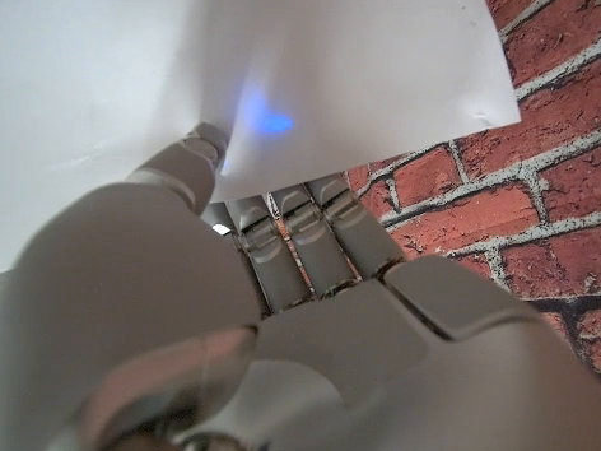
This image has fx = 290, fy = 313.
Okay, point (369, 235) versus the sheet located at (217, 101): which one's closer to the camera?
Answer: Point (369, 235).
